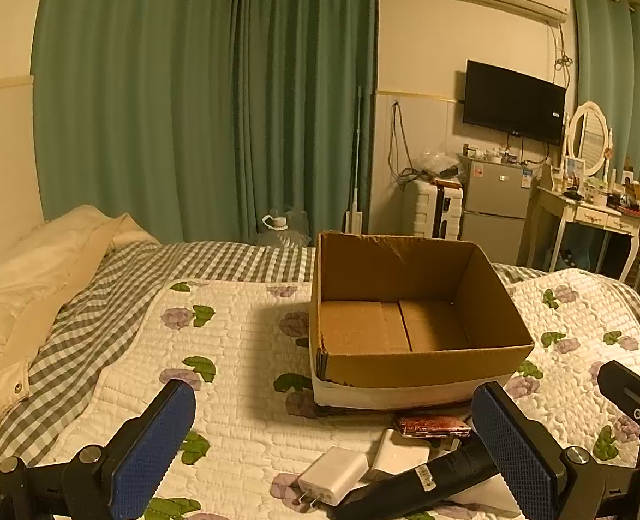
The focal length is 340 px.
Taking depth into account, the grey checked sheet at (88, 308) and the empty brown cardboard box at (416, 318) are nineteen inches apart.
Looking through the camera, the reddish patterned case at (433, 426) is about eleven inches away.
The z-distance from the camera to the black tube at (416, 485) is eight inches.
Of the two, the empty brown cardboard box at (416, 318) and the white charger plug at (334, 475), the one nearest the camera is the white charger plug.
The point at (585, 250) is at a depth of seventy-one inches.
